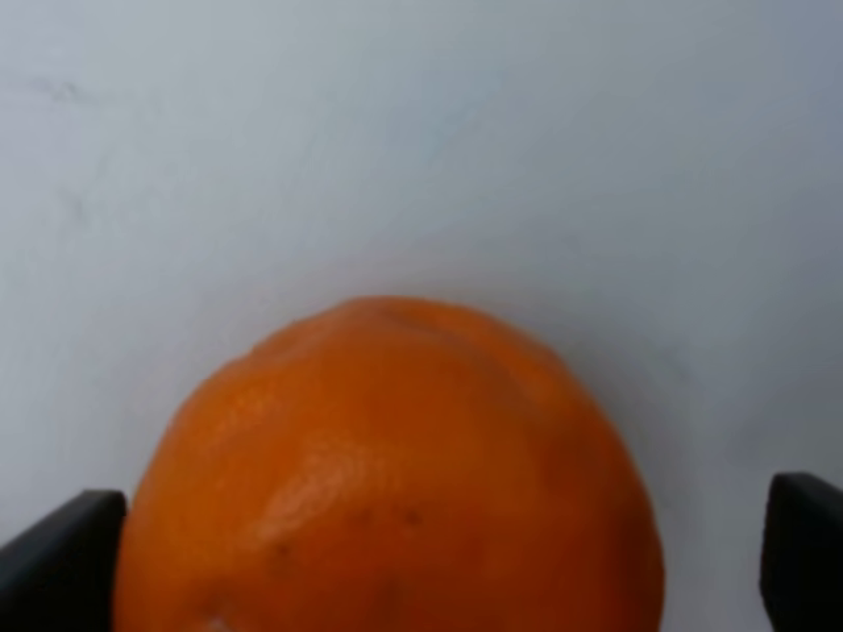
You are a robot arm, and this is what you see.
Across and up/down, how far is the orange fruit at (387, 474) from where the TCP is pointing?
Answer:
8 mm to the left and 27 mm up to line up with the orange fruit at (387, 474).
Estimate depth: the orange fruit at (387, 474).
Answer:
Depth: 84 mm.
